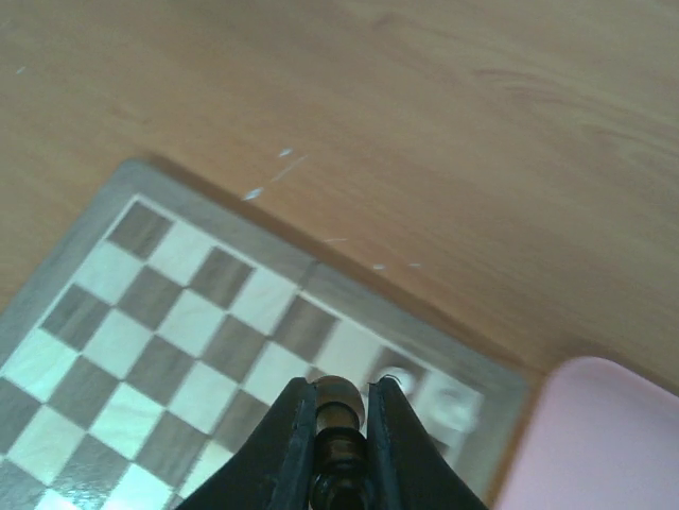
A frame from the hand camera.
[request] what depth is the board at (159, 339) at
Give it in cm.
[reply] 23.8
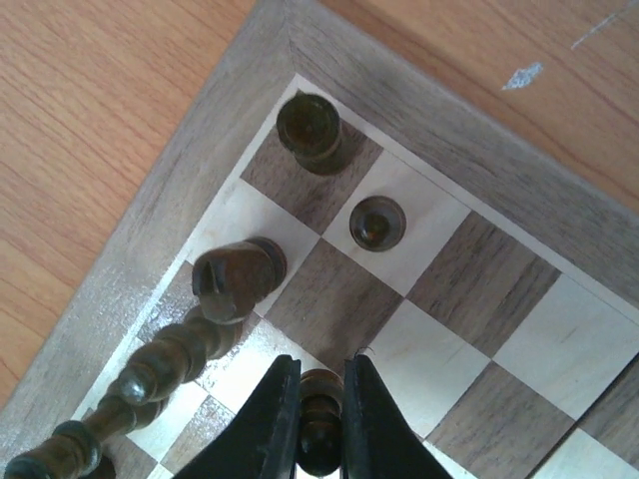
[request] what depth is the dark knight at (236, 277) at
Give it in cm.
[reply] 8.4
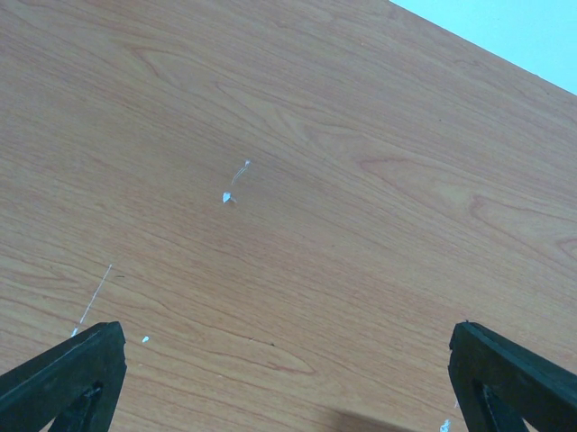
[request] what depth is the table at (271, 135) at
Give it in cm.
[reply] 28.8
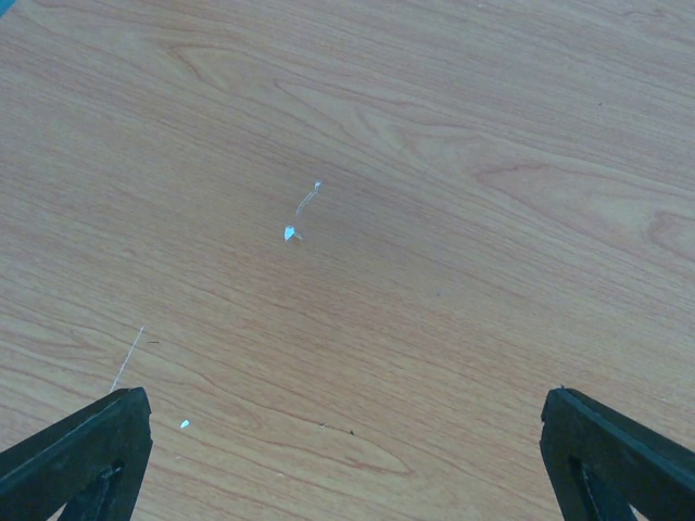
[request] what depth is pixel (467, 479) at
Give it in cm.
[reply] 20.3
